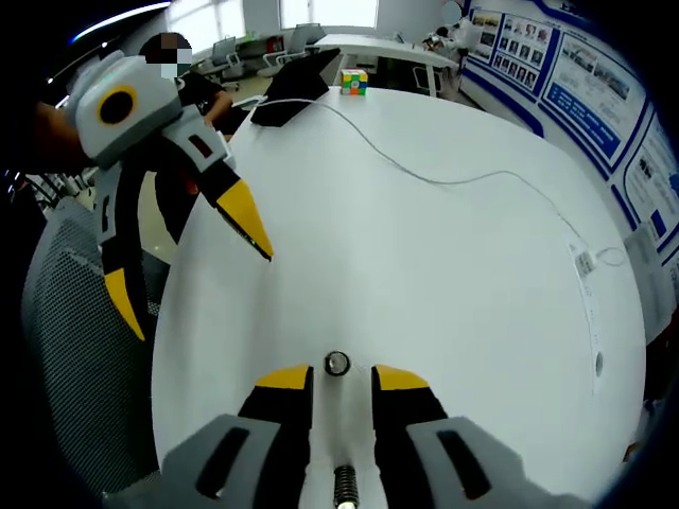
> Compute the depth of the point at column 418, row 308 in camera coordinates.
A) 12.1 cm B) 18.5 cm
B
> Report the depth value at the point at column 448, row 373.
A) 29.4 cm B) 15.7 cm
B
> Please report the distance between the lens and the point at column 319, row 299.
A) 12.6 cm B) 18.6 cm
B
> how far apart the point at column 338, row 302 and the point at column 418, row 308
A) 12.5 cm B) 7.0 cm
B
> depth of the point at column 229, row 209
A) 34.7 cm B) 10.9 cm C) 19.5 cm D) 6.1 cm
B
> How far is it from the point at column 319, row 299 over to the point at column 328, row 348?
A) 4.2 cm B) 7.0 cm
A
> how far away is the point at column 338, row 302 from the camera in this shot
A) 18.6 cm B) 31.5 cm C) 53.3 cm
A
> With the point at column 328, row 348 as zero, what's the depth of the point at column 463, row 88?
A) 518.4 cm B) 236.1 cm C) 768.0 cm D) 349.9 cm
B
